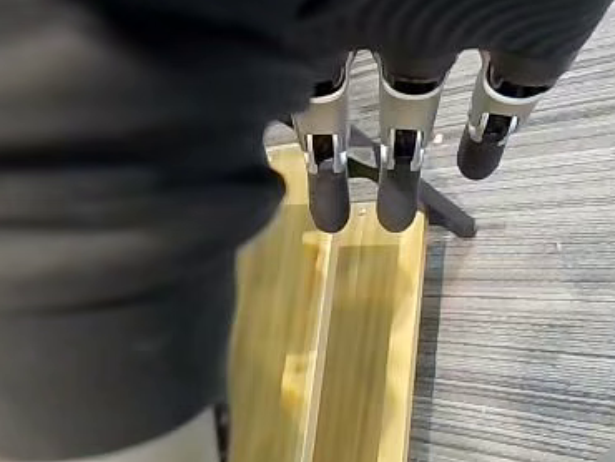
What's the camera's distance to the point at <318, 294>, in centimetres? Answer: About 42.1cm
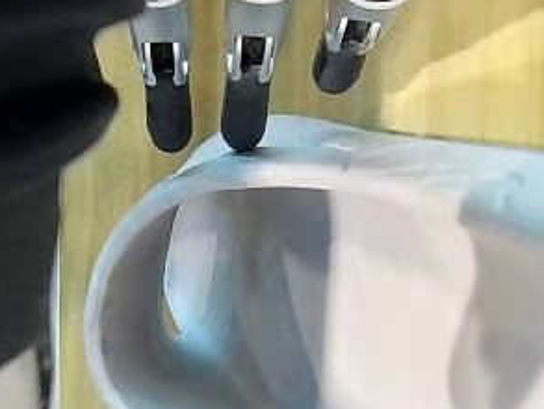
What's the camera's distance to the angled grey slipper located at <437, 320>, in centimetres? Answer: About 13.0cm
